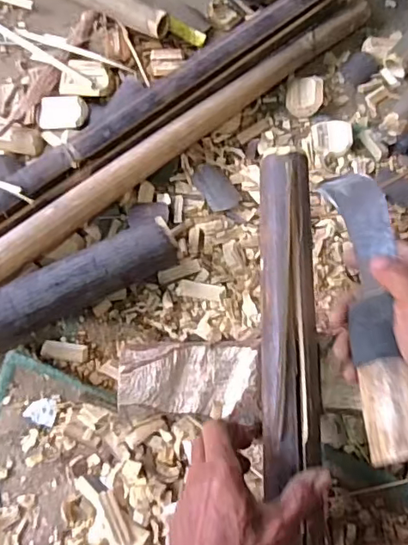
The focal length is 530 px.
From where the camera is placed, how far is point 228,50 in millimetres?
656

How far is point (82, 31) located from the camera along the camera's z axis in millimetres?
741

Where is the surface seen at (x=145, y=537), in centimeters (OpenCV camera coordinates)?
(-5.2, 25.0, 53.5)

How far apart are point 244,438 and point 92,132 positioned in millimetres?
379

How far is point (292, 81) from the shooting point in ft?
2.312

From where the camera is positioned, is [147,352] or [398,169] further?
[398,169]

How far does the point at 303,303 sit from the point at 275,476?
157mm

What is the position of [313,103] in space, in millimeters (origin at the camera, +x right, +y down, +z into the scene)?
(148, -227, 682)

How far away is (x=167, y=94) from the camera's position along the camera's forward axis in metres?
0.634

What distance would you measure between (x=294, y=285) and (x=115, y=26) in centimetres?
48.2

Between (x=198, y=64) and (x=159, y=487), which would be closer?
(x=159, y=487)

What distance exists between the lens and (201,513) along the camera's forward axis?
1.385 ft

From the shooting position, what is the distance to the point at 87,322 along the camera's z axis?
1.967 feet

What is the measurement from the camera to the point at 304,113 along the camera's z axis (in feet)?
2.260

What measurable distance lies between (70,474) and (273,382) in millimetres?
229

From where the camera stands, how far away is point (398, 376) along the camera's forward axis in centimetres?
35.1

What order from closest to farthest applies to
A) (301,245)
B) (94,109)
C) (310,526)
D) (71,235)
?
(310,526)
(301,245)
(71,235)
(94,109)

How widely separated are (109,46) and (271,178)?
0.359 m

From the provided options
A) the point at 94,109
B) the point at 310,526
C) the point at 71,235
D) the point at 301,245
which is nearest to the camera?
the point at 310,526

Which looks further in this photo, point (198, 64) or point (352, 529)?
point (198, 64)

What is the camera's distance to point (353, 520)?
1.753 feet

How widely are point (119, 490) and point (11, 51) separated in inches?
23.14

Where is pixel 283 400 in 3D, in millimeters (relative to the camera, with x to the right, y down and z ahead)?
(75, 114, 487)
